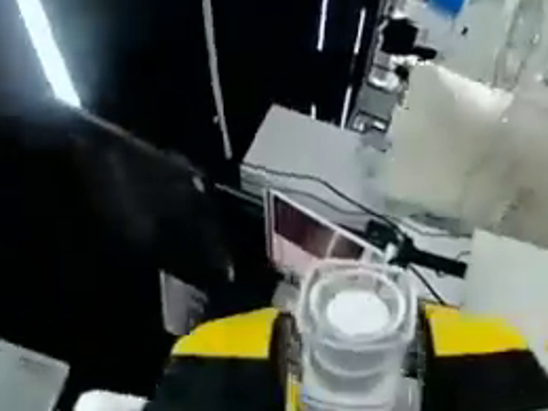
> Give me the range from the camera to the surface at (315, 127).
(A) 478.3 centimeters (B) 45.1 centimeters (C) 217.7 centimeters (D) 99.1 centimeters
A
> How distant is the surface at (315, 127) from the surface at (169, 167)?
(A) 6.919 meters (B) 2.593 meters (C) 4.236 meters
C
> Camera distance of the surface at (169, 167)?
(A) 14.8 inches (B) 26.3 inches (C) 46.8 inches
B
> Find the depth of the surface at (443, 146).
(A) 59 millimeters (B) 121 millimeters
B
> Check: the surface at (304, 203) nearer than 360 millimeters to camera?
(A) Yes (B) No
B
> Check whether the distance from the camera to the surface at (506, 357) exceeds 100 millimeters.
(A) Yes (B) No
B
